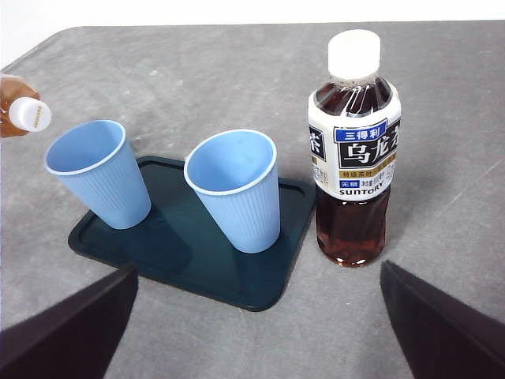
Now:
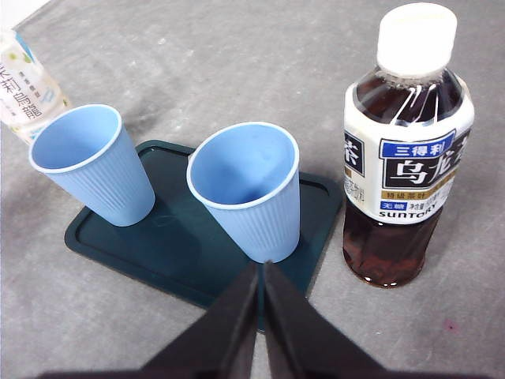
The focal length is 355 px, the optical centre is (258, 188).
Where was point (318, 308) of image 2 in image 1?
[297, 287]
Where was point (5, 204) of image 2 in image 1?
[9, 216]
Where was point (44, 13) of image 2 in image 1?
[41, 49]
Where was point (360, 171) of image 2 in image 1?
[322, 157]
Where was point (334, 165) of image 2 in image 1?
[308, 171]
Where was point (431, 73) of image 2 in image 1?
[366, 77]
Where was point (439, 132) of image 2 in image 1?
[375, 120]
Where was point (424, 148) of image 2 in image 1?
[365, 132]
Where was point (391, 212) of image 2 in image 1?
[348, 190]
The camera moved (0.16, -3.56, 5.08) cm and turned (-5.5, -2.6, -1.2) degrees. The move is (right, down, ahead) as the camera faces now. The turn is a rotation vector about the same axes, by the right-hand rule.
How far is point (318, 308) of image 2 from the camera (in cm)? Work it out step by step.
In image 1: (297, 287)
Lens distortion: small
With the camera's turn undone = (297, 287) rotated by (5.5, 2.6, 1.2) degrees = (311, 253)
Shift in y = 253 - 308 = -55 px
Pixels from centre = 253 - 188 = 65 px
Depth = (focal length × move down - pixels from centre × move ahead) / shift = (355 × (-3.56) - 65 × 5.08) / (-55) = (-1263.8 - 330.2) / (-55) = -1594 / (-55) = 29.0 cm
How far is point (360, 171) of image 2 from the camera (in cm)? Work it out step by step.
In image 1: (322, 157)
Lens distortion: small
With the camera's turn undone = (322, 157) rotated by (5.5, 2.6, 1.2) degrees = (341, 123)
Shift in y = 123 - 171 = -48 px
Pixels from centre = 123 - 188 = -65 px
Depth = (focal length × move down - pixels from centre × move ahead) / shift = (355 × (-3.56) - (-65) × 5.08) / (-48) = (-1263.8 - (-330.2)) / (-48) = -933.6 / (-48) = 19.4 cm
